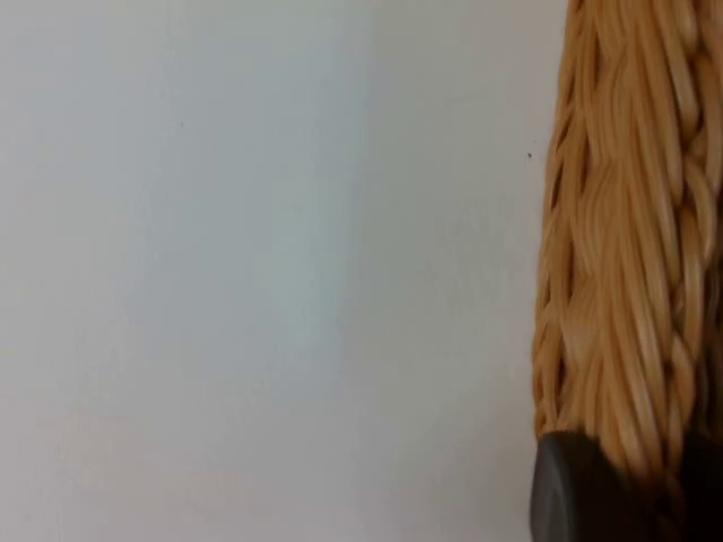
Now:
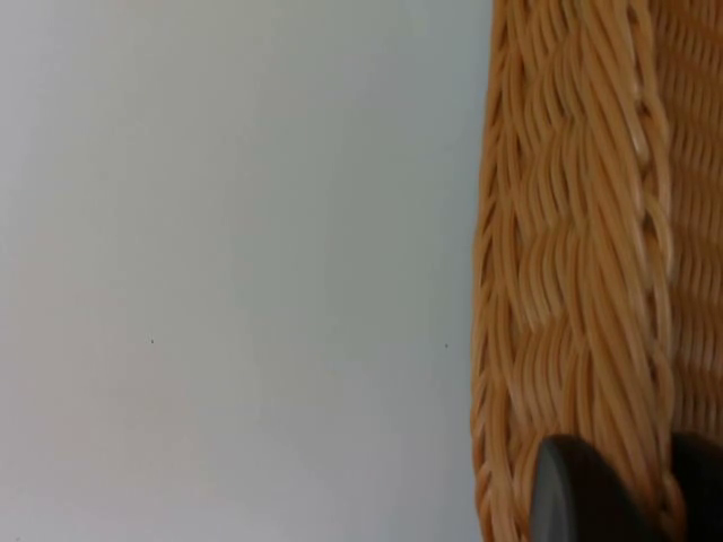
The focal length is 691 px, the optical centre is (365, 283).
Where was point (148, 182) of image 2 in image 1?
out of view
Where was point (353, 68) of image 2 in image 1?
out of view
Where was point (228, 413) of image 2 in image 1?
[124, 364]
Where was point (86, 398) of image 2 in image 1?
out of view
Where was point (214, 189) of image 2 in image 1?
out of view
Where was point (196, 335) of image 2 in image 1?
[25, 242]
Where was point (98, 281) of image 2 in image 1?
out of view
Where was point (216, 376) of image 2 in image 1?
[84, 306]
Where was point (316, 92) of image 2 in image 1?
out of view
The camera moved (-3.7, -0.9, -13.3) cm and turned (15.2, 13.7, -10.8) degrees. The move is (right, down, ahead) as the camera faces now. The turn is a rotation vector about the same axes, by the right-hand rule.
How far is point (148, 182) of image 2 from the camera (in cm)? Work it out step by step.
Match in image 1: out of view, so can't triangulate
Depth ≈ 25.1 cm
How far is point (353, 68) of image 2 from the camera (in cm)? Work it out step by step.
Match in image 1: out of view, so can't triangulate
Depth ≈ 31.2 cm
